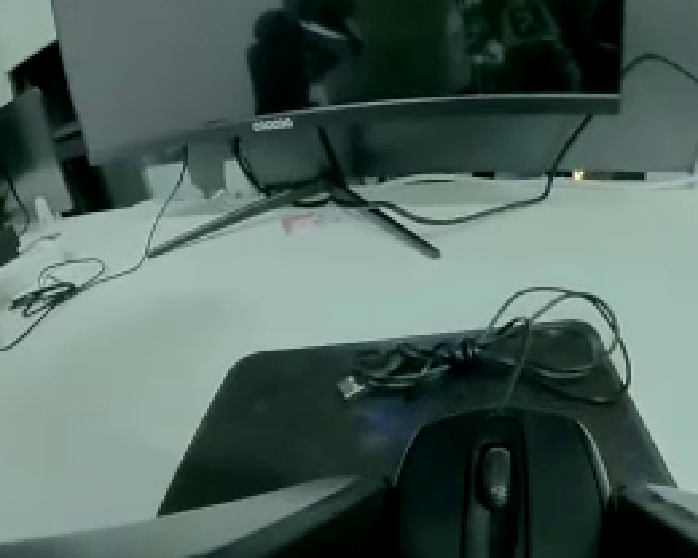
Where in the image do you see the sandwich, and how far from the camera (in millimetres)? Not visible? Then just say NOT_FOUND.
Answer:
NOT_FOUND
Calculate the distance from the spot at <374, 229> to the spot at <495, 162>.
Answer:
177 mm
Give the pixel coordinates of the black computer mouse. Not visible? Then just say NOT_FOUND.
Answer:
<503, 513>
